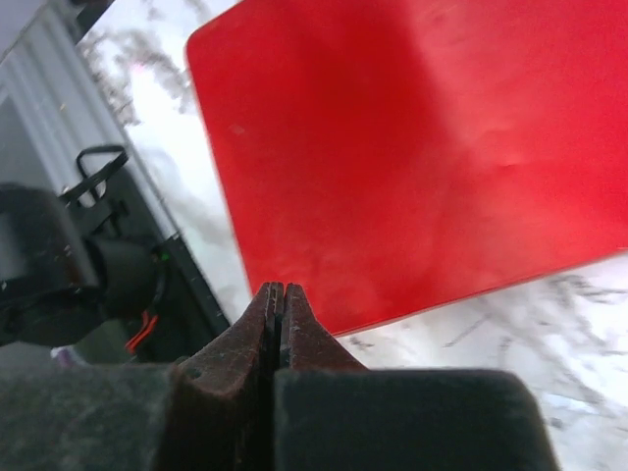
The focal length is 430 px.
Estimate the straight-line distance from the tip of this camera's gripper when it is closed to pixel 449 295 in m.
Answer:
0.088

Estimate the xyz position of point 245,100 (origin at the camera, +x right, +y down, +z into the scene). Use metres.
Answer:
(-0.039, -0.077, 0.242)

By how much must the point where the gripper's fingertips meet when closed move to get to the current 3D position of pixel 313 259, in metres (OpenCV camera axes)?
(0.009, -0.007, 0.073)

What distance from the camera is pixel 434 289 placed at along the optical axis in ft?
0.657

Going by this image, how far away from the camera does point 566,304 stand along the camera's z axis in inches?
9.40

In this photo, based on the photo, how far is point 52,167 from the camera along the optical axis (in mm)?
394

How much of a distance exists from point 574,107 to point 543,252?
2.51 inches

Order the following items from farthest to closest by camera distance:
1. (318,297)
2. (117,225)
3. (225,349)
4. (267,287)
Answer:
1. (117,225)
2. (318,297)
3. (267,287)
4. (225,349)

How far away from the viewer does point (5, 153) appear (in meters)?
0.420

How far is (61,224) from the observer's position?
0.239m

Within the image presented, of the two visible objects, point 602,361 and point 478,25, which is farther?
point 602,361

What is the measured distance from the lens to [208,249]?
32.5 cm

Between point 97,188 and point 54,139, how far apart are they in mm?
84

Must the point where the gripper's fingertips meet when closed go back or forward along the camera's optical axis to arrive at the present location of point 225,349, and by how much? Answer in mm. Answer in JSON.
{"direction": "back", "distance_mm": 64}

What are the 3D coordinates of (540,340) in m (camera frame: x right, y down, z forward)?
(0.127, 0.060, 0.242)

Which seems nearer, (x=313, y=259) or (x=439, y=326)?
(x=313, y=259)

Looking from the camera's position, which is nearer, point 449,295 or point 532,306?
point 449,295

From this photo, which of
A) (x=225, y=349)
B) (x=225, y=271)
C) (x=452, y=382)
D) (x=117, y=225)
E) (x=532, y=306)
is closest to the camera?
(x=452, y=382)

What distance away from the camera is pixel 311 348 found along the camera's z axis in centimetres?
8.6

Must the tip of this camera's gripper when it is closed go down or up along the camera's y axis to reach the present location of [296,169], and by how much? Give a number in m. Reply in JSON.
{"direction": "up", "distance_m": 0.055}

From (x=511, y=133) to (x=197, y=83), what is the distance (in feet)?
0.580

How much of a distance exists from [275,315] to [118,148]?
309 millimetres

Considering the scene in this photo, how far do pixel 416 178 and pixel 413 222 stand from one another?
0.070ft

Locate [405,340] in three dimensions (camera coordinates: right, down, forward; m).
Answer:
(0.057, 0.066, 0.269)

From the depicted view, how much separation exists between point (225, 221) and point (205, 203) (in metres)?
0.023

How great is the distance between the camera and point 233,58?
247 mm

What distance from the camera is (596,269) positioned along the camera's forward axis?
9.25 inches
